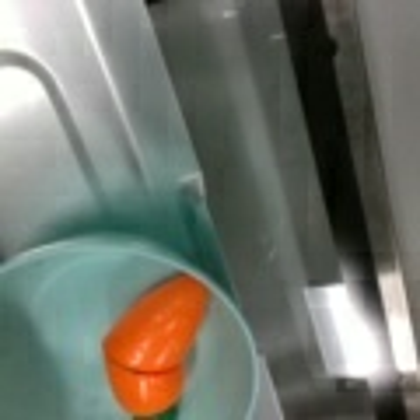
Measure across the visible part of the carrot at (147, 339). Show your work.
Real size ≈ 3.4 cm
Opposite edges: (113, 329), (186, 352)
Size in the image = √((186 − 113)² + (352 − 329)²) = 77 px
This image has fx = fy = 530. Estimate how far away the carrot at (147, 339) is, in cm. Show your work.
Distance = focal length × real size ÷ size in the image = 530 × 3.4 ÷ 77 = 23.4 cm
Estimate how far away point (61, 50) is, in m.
0.211
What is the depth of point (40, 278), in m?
0.243
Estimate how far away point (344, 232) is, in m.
0.267
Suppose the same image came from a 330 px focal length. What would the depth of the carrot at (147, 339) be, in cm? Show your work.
Distance = focal length × real size ÷ size in the image = 330 × 3.4 ÷ 77 = 14.6 cm
